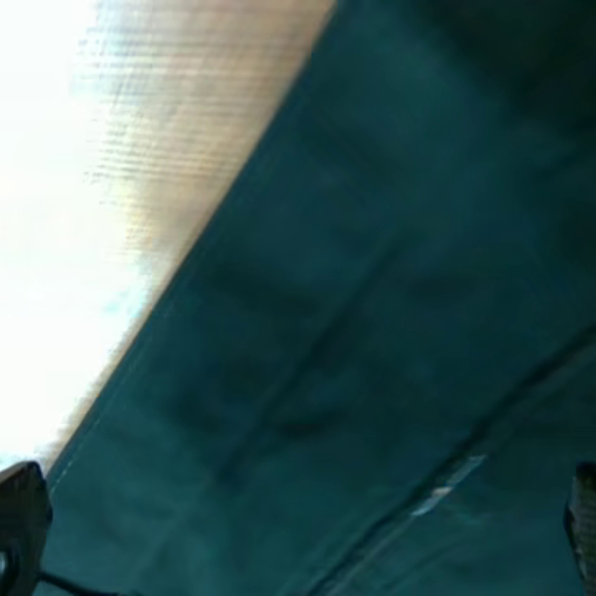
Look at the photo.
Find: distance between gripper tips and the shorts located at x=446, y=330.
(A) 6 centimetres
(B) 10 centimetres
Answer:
A
